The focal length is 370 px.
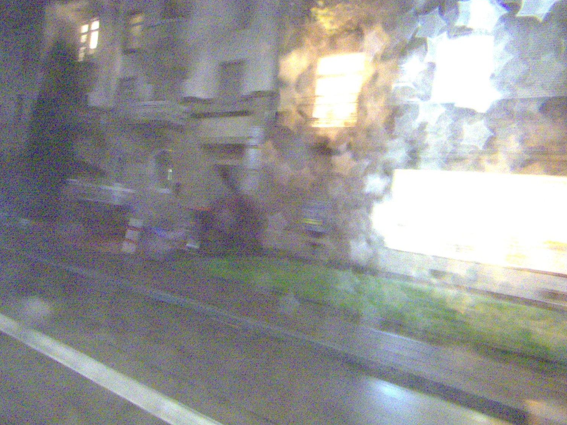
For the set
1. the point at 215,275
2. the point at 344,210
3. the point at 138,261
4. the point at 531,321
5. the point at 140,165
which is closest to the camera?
the point at 531,321

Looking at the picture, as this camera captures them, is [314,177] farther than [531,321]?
Yes

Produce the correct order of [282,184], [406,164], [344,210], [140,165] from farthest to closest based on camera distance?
[140,165]
[282,184]
[344,210]
[406,164]

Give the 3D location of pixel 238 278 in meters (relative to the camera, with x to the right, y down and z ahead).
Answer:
(-0.89, 1.26, 7.45)

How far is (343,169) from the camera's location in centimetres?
1264

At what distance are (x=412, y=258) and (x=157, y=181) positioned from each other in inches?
499

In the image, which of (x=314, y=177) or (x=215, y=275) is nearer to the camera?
(x=215, y=275)

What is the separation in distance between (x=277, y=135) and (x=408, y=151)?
5.37m

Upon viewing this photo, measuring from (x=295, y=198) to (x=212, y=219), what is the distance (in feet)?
10.7

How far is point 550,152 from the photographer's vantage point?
886 cm

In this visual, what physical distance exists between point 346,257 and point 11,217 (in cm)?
1106

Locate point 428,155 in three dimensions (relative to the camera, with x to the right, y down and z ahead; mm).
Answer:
(4197, -1582, 10808)

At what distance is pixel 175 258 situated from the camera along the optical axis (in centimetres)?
868

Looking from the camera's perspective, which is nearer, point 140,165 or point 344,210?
point 344,210

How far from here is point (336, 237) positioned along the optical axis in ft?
41.2

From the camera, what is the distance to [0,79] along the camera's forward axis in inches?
1098

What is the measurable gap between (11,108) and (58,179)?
757 inches

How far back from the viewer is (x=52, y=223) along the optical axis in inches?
470

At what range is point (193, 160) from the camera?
16407 millimetres

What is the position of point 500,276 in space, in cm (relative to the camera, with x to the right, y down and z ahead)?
(577, 165, 983)

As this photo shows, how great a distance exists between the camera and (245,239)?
43.4 feet

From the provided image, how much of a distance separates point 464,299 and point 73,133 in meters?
13.4

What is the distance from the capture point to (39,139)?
42.2 feet
